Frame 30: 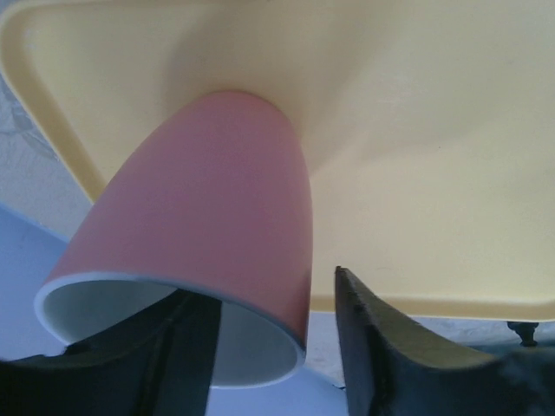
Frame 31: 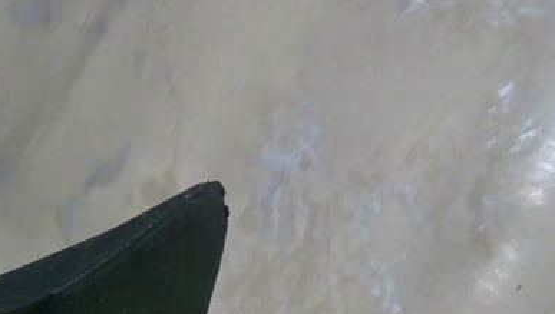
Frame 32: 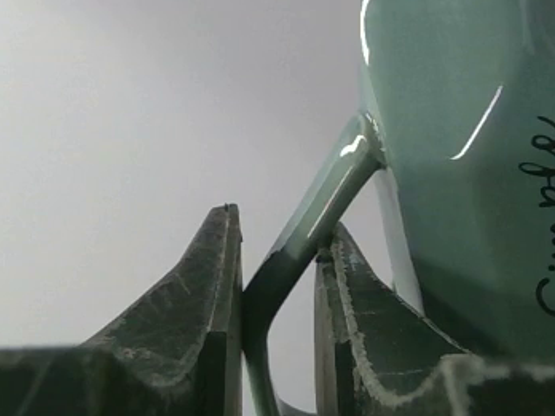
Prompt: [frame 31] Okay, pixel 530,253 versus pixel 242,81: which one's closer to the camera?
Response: Pixel 530,253

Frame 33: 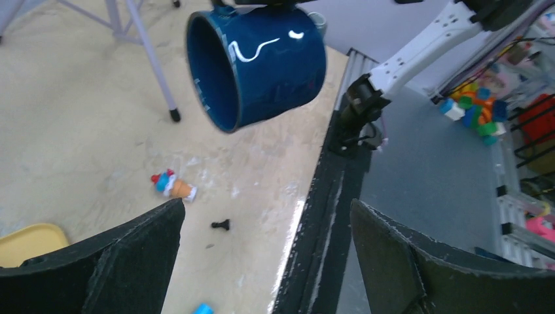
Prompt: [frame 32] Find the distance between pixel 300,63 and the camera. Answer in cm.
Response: 70.9 cm

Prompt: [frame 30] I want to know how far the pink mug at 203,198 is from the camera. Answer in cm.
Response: 10.4 cm

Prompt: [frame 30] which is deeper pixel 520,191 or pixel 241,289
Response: Pixel 520,191

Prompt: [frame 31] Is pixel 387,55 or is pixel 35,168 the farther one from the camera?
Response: Pixel 35,168

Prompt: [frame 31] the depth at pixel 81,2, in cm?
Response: 41.6 cm

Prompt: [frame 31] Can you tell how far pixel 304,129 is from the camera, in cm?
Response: 34.0 cm

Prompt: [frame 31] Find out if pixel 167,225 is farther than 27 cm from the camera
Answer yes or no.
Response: No

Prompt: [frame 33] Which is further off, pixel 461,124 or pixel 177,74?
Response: Pixel 461,124

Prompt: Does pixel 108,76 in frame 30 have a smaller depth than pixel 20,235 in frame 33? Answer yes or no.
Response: Yes

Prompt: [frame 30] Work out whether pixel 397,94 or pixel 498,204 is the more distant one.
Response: Pixel 498,204

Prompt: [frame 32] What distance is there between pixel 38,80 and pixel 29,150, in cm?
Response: 7.5 cm

